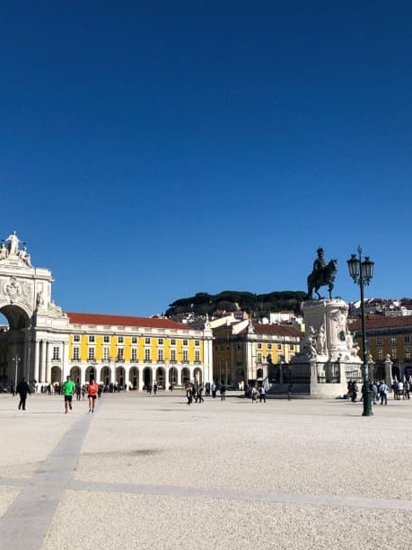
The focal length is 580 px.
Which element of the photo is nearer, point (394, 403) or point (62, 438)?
point (62, 438)

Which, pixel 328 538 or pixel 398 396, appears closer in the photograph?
pixel 328 538

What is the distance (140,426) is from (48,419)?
4.86 meters

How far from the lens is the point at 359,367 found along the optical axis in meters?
39.4

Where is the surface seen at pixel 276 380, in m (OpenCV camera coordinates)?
(4.97, 7.57, 41.63)

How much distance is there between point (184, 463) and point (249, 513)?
3413 mm

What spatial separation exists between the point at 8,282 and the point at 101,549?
7407 cm

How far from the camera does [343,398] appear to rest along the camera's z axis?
34.7m

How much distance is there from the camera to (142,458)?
9645mm

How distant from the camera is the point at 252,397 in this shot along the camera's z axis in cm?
3603

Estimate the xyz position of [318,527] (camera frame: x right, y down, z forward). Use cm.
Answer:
(103, 232, 535)

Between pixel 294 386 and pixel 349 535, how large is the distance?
111 ft

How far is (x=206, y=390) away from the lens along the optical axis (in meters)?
52.8

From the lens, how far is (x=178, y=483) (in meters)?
7.42

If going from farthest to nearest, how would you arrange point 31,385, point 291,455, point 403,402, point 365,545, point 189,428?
point 31,385 → point 403,402 → point 189,428 → point 291,455 → point 365,545

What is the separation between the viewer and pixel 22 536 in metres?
4.99

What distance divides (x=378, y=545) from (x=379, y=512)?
3.81 ft

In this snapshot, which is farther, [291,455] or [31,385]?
[31,385]

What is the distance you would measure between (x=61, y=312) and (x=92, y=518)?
73.9m

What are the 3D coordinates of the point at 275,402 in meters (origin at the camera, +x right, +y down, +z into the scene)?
(3.90, 7.24, 33.05)

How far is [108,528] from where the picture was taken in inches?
207

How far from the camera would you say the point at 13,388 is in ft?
220

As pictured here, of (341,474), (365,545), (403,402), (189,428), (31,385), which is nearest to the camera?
(365,545)
